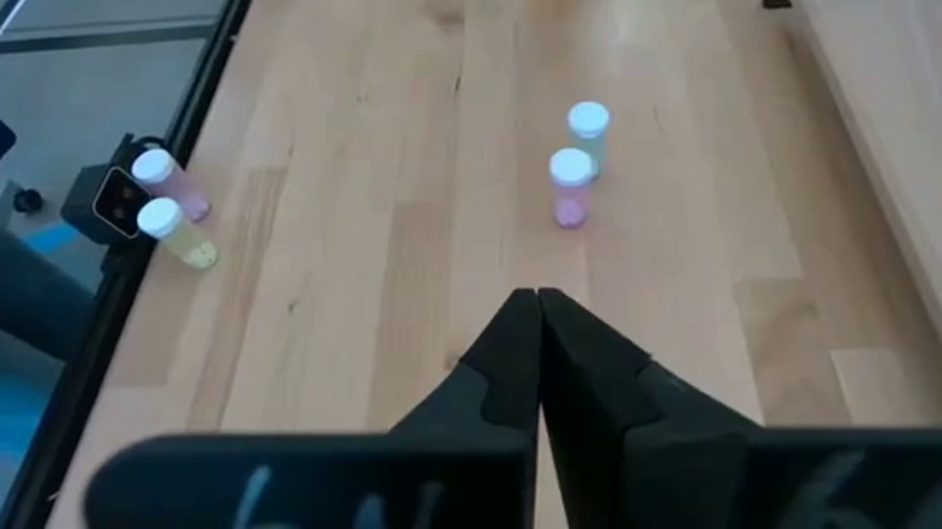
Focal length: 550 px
Query: How far to the left or right of where the gripper is pointing is the white round cap at (160, 218) (inches)? Reply in plain English.
Result: 9 inches to the left, roughly.
Query: How far to go forward till I'm level with the white round cap at (160, 218) (inches)? Reply in plain English.
Result: Around 10 inches forward.
